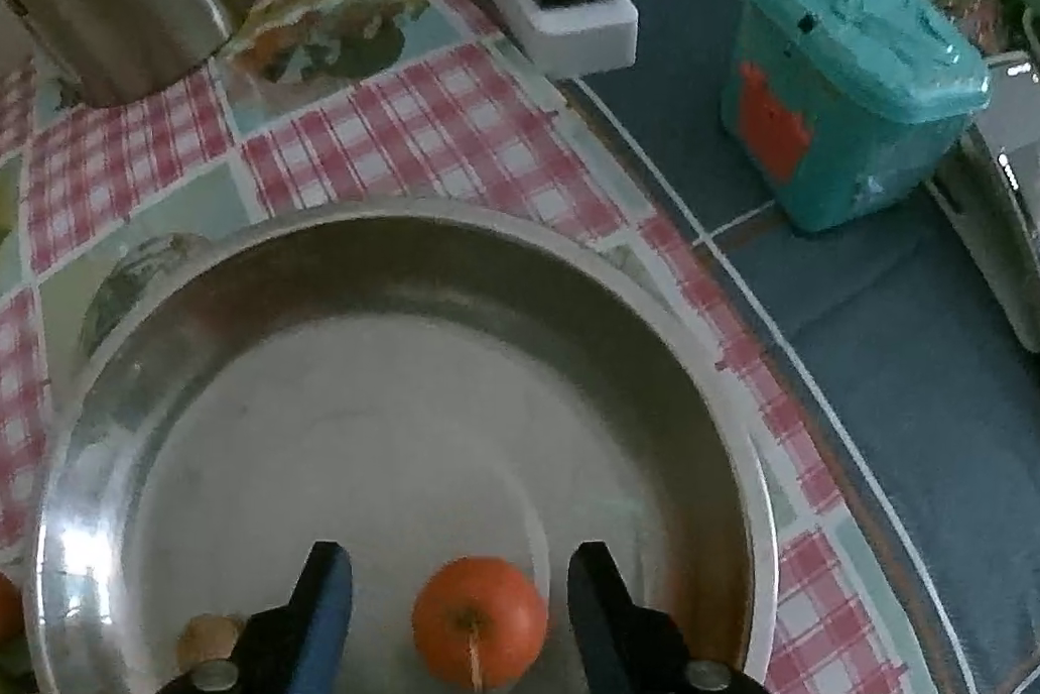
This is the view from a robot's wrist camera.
Find the true width of the orange fruit @ (479, 621). (Unit: m) Tell me briefly. -> Just about 0.036 m.
